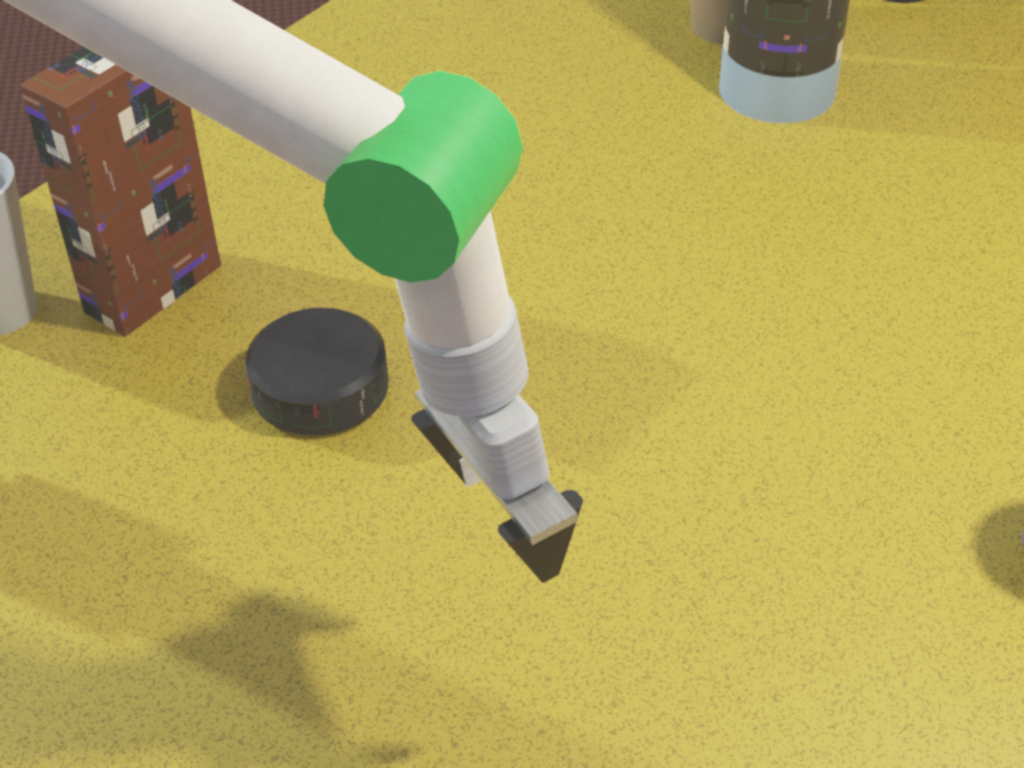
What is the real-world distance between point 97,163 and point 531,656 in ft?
1.27

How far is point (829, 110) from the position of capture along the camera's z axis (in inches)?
46.38

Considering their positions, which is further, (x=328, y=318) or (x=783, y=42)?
(x=783, y=42)

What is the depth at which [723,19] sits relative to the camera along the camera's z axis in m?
1.23

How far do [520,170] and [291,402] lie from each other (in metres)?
0.30

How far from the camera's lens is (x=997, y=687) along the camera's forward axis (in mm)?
810

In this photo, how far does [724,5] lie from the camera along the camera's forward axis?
47.87 inches

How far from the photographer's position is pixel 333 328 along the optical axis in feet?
3.16

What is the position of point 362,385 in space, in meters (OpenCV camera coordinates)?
(-0.089, 0.001, 0.932)

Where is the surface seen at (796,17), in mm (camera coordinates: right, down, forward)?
(200, -258, 1105)

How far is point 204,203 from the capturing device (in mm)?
1020

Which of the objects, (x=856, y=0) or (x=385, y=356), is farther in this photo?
(x=856, y=0)

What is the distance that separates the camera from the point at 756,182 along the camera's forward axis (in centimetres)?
111.7

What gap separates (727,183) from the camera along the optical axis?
1.12 m

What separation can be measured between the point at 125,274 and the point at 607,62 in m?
0.44

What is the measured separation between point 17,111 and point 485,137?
6.502ft

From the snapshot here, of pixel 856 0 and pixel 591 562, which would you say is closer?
pixel 591 562
